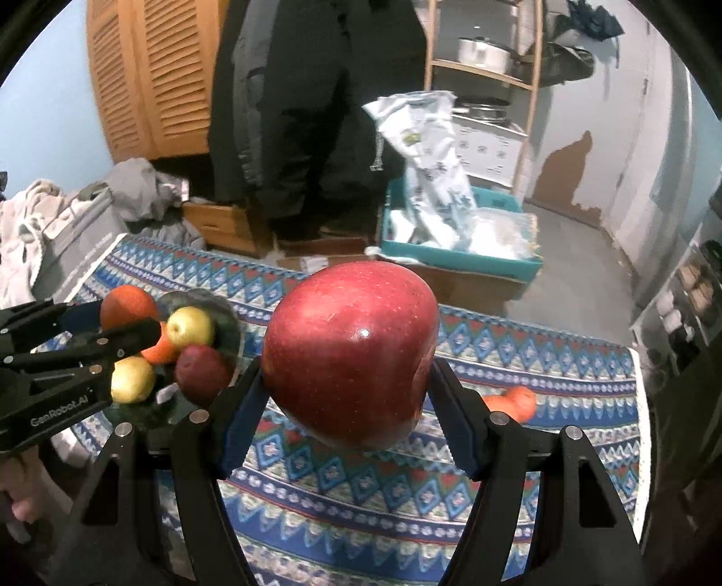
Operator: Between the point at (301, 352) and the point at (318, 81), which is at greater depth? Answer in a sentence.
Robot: The point at (318, 81) is deeper.
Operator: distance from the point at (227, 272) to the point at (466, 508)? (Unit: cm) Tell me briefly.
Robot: ~47.4 cm
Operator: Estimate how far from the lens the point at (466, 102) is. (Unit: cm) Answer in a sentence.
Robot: The point at (466, 102) sits about 62.7 cm away.
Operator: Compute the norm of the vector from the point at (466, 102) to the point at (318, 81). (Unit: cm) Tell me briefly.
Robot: Straight line: 47.3 cm.
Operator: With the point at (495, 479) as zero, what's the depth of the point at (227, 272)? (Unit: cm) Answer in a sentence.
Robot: The point at (227, 272) is farther by 38.0 cm.
